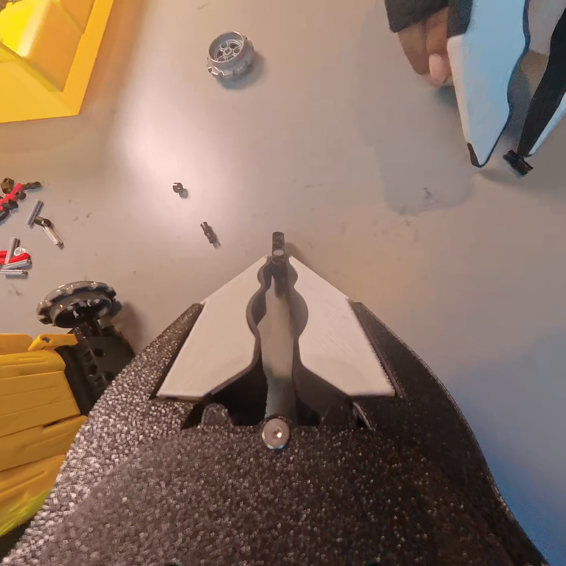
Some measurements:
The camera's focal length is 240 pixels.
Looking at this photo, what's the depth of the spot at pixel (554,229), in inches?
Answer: 5.1in
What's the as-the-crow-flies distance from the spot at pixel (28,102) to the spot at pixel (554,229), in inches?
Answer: 15.9in
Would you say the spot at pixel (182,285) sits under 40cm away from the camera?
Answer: yes
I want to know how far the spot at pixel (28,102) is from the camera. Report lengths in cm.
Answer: 21.1cm
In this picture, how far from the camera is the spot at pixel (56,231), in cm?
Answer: 20.0cm
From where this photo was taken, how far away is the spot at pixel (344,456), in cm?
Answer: 4.9cm
